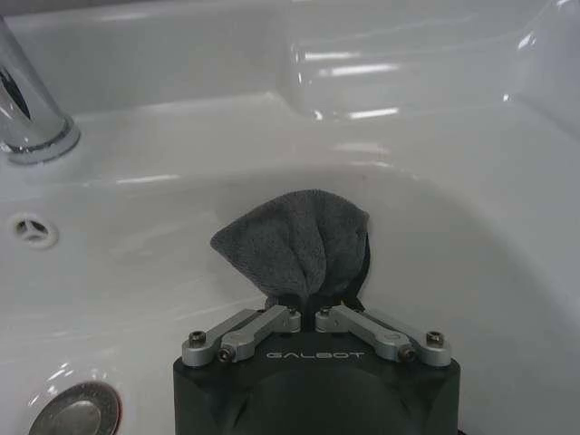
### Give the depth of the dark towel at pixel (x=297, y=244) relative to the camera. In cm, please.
Approximately 18.0 cm

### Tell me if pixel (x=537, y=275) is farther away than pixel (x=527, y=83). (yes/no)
No

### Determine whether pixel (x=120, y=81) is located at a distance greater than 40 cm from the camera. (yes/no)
No

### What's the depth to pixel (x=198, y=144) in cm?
Approximately 23.9 cm

